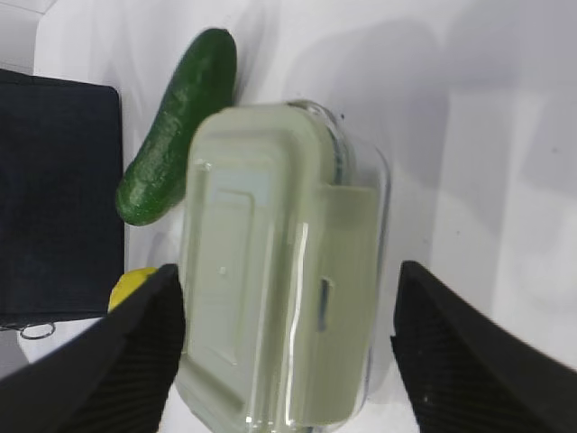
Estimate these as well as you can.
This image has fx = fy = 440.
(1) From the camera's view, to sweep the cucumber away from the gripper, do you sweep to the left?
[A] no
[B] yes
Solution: B
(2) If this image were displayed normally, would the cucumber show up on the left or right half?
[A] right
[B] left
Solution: B
